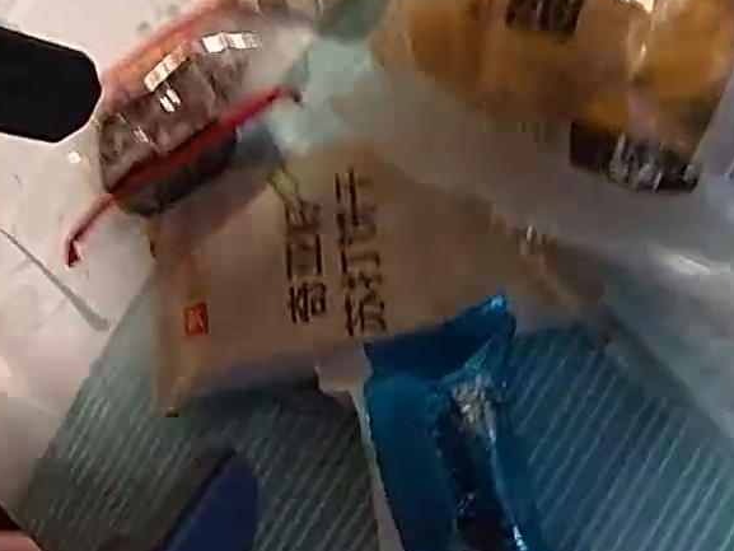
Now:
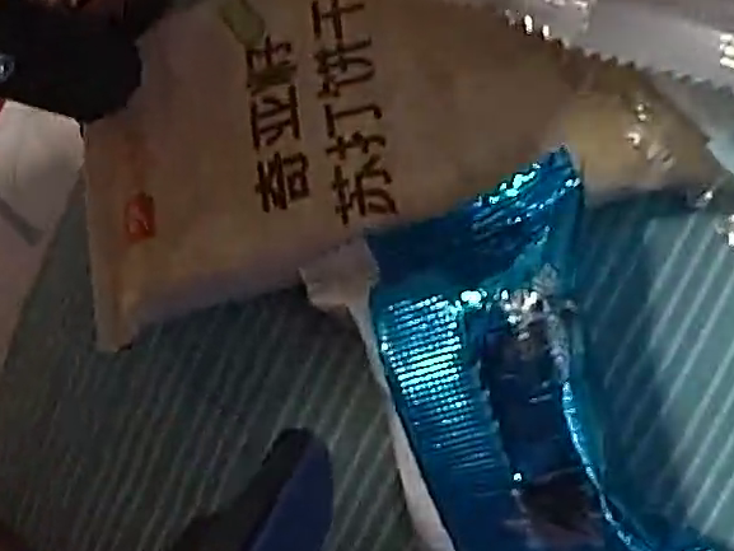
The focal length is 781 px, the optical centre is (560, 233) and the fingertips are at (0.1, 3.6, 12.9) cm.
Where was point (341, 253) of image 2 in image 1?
[345, 355]
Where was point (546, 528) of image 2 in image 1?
out of view
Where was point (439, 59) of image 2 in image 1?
[423, 224]
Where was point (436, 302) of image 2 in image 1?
[410, 392]
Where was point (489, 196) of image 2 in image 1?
[449, 320]
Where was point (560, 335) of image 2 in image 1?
[492, 418]
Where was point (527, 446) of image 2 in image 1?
[464, 494]
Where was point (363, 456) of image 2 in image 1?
[351, 504]
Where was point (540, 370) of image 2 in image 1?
[477, 442]
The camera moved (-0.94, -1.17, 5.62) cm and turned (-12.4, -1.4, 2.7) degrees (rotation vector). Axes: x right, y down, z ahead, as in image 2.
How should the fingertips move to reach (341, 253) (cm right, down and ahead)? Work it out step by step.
In image 1: (345, 355)
Lens distortion: too large to triangulate
Estimated depth ≈ 12.9 cm
Right of the camera = (x - centre x) · depth / focal length = (341 - 560) · 12.9 / 781 = -3.6 cm
Down from the camera = (y - centre y) · depth / focal length = (253 - 233) · 12.9 / 781 = 0.3 cm
Offset = (right, down, depth) - fingertips = (-3.6, 0.3, 12.9) - (0.1, 3.6, 12.9) = (-3.7, -3.3, 0.0) cm
If I closed now, would that point be between the fingertips? no
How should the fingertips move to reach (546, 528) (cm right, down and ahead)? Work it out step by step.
In image 1: out of view, so can't triangulate
Estimated depth ≈ 12.2 cm
Right of the camera ≈ -0.2 cm
Down from the camera ≈ 4.9 cm
Offset = (right, down, depth) - fingertips = (-0.2, 4.9, 12.2) - (0.1, 3.6, 12.9) = (-0.3, 1.3, -0.7) cm
If I closed now, would that point be between the fingertips? yes
